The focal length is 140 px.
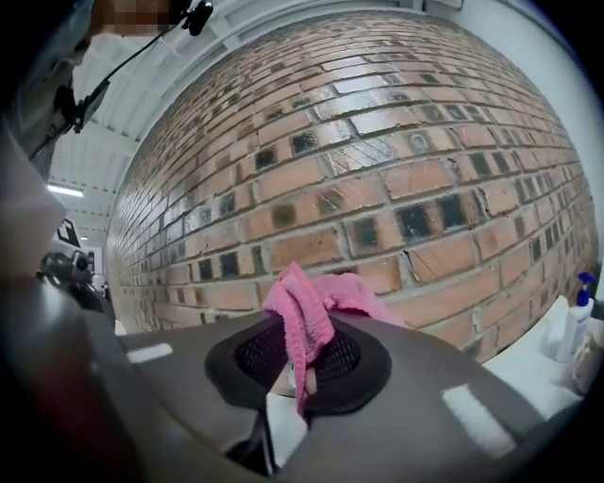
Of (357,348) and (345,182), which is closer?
(357,348)

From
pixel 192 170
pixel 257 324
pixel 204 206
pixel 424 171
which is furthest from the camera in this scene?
pixel 192 170

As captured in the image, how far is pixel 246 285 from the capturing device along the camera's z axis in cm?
23.2

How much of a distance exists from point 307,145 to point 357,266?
0.680 ft

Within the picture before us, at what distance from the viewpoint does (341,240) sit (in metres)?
0.191

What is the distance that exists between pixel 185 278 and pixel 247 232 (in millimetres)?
234

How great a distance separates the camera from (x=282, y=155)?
22.7 centimetres

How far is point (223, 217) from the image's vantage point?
0.258 m

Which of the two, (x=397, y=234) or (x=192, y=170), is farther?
(x=192, y=170)

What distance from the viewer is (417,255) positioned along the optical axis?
159mm

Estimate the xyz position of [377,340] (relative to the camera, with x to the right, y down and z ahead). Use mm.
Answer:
(33, 46, 53)

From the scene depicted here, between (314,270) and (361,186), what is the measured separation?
0.449 ft

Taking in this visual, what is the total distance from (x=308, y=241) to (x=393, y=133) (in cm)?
22.1

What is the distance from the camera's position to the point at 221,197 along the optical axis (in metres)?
0.264

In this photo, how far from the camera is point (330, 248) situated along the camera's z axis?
0.194 metres

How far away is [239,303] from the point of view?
23.5 cm

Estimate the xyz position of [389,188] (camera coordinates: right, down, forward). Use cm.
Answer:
(11.9, -7.0, 17.5)
